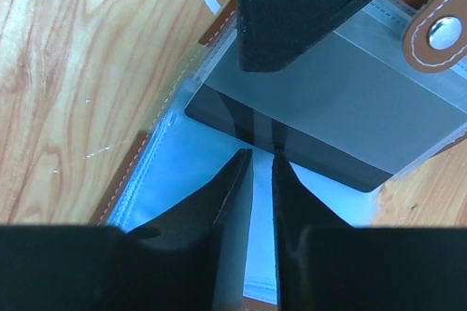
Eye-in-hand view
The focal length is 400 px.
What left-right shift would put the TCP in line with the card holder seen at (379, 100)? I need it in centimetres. Taken left-right from the claw, the card holder seen at (379, 100) is located 4.0 centimeters to the right.
